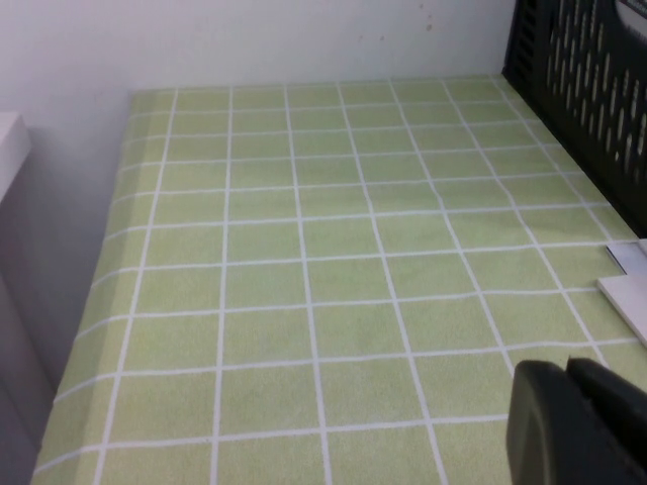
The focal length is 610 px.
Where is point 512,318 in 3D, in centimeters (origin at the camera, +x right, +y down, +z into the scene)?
(9.9, 3.7, 32.5)

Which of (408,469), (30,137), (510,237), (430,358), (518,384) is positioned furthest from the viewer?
(30,137)

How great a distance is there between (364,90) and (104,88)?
0.742 ft

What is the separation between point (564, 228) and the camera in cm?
39.0

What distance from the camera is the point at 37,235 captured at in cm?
61.8

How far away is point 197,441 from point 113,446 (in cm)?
3.5

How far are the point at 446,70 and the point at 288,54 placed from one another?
0.15 metres

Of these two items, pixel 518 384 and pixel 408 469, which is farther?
pixel 408 469

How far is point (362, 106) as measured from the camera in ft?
1.72

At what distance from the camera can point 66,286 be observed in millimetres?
664

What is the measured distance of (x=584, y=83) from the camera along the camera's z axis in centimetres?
44.5

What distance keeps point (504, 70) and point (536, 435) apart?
1.730ft

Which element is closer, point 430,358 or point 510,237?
point 430,358

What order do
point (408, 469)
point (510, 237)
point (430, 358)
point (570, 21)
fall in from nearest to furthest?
point (408, 469) → point (430, 358) → point (510, 237) → point (570, 21)

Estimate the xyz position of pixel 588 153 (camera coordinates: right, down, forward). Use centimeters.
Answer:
(18.8, -6.9, 44.3)

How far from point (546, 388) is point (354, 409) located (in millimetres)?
188

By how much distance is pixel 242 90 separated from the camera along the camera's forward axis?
1.793 ft

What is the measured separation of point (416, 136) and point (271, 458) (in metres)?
0.30

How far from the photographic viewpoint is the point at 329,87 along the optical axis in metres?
0.55

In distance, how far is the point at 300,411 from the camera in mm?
278

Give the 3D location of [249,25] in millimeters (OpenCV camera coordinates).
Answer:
(-64, -189, 523)

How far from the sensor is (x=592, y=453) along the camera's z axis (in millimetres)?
81
